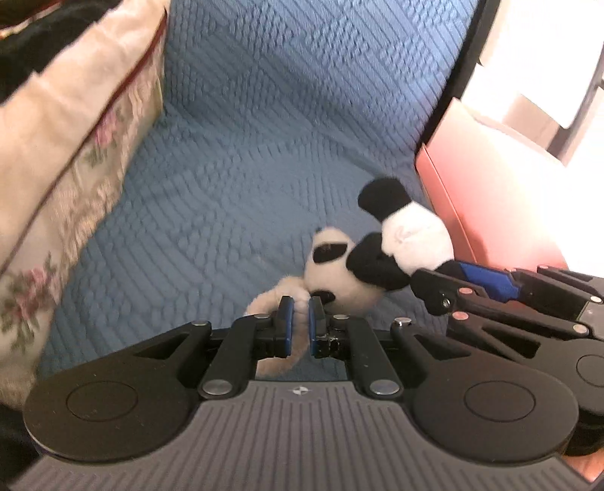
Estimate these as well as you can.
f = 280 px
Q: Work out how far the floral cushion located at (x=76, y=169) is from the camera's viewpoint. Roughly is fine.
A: From where the picture was taken, the floral cushion located at (x=76, y=169) is about 17 centimetres away.
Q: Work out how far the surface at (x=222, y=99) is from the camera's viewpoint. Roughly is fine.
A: From where the picture was taken, the surface at (x=222, y=99) is about 32 centimetres away.
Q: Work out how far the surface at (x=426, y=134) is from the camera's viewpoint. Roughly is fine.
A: From where the picture was taken, the surface at (x=426, y=134) is about 35 centimetres away.
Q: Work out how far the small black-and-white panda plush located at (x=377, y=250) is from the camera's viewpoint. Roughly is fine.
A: From where the picture was taken, the small black-and-white panda plush located at (x=377, y=250) is about 17 centimetres away.
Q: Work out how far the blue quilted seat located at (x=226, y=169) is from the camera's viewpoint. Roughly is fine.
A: From where the picture was taken, the blue quilted seat located at (x=226, y=169) is about 29 centimetres away.
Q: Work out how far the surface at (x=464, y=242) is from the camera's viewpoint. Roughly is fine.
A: From where the picture was taken, the surface at (x=464, y=242) is about 27 centimetres away.
